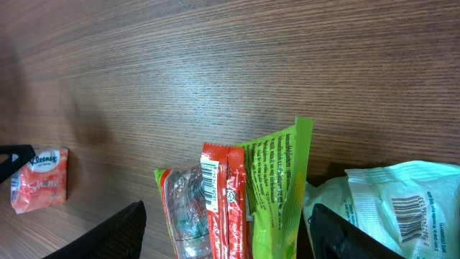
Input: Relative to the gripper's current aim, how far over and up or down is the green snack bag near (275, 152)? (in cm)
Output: right 2.6 centimetres; up 0.6 centimetres
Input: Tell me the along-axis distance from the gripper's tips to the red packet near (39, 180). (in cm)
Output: 15.3 centimetres
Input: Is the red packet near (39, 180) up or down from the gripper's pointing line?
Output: down
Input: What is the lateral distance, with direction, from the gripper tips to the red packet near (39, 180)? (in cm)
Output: left 22.7 centimetres
